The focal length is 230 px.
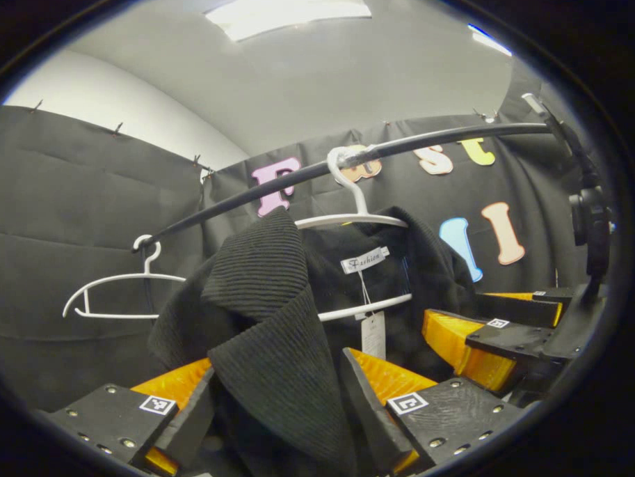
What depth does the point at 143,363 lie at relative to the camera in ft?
1.824

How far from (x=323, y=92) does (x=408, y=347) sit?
8.067 feet

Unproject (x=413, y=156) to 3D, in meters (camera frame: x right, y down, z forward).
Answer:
(0.484, -0.450, 0.957)

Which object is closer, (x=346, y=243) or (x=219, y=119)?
(x=346, y=243)

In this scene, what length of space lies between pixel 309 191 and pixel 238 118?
1877mm

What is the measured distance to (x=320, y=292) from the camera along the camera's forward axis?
0.214 m

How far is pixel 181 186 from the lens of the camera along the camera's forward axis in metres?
1.108

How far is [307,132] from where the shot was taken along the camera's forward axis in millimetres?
2493

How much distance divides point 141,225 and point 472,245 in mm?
1449

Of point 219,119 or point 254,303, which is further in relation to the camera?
point 219,119

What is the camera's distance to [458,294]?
23.5cm

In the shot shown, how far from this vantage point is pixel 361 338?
20.7 centimetres

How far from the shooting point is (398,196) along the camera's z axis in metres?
0.925

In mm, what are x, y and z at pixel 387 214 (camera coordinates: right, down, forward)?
(84, -32, 255)

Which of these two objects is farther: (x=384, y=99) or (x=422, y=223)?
(x=384, y=99)

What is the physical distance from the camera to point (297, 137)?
8.421 ft

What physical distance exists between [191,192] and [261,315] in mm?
1332

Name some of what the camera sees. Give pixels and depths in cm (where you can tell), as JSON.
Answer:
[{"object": "black clothes rail", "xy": [255, 195], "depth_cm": 29.3}, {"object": "lit panel", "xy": [286, 7]}, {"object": "white plastic hanger", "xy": [358, 217]}, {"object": "black ribbed-knit jacket", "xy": [269, 324], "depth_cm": 10.7}]
